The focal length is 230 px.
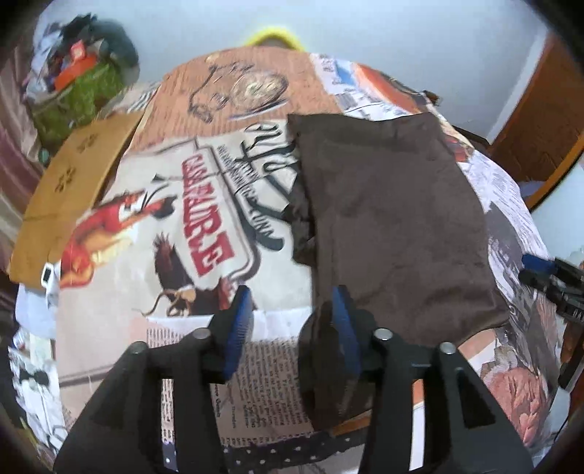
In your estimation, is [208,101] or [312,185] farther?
[208,101]

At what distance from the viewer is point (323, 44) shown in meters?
0.948

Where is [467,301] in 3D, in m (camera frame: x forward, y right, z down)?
(0.161, 0.166, 0.063)

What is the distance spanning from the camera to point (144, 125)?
356 millimetres

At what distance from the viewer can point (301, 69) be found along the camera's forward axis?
0.460 metres

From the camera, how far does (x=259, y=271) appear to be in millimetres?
175

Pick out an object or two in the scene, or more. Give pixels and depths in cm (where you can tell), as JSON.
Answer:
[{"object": "green patterned bag", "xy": [88, 91]}, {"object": "dark brown fabric garment", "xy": [394, 219], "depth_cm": 20.2}, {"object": "flat tan cardboard sheet", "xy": [69, 182]}]

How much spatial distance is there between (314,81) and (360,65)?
0.695 feet

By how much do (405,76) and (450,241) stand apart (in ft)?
5.035

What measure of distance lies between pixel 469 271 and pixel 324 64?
596 mm

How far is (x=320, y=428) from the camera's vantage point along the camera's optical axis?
0.105 m

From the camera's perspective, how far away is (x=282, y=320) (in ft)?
0.511

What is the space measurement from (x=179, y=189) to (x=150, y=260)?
119 mm

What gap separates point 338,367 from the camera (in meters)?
0.123

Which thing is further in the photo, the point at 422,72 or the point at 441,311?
the point at 422,72

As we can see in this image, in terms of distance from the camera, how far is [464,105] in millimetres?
1222

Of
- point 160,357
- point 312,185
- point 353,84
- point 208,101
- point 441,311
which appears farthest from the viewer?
point 353,84

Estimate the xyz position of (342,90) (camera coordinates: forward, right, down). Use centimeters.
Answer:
(41.9, 11.1, -32.5)
